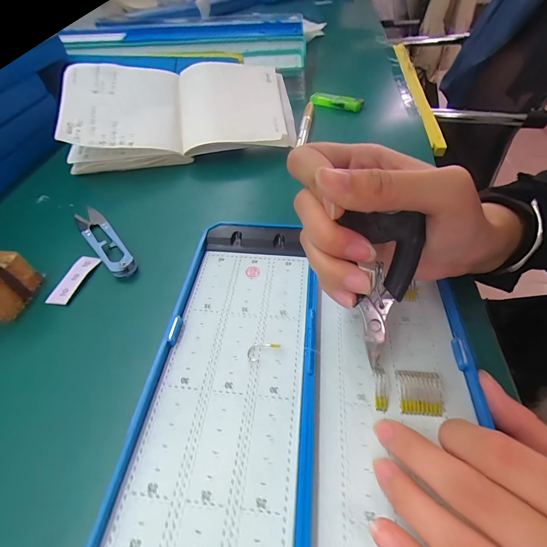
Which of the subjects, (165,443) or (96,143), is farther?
(96,143)

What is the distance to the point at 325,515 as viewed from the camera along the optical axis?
13.4 cm

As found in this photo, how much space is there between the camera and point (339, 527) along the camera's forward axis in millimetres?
131

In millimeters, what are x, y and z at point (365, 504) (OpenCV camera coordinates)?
(41, 103, 136)

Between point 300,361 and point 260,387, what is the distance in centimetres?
2.8

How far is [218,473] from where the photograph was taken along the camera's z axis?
0.479ft

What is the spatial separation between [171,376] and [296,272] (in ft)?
0.357

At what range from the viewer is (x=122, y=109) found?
335mm

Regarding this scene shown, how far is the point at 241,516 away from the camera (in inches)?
5.33

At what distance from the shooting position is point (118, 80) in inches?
13.73

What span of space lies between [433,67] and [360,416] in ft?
5.425

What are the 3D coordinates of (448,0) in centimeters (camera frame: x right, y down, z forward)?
(67.3, -104.7, 117.6)

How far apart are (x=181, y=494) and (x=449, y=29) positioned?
1.782 metres

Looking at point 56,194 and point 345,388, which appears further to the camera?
point 56,194

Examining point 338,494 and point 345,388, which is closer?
point 338,494

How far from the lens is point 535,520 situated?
97 millimetres

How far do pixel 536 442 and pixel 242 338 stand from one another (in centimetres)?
15.1

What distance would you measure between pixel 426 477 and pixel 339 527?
45 mm

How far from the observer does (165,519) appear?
0.136 m

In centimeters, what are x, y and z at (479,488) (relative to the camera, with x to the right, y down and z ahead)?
(7.1, 7.4, 10.5)

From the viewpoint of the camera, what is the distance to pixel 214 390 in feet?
0.563

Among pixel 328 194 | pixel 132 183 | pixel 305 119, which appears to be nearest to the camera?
pixel 328 194

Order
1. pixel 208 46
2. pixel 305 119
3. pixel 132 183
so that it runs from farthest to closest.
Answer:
pixel 208 46 → pixel 305 119 → pixel 132 183
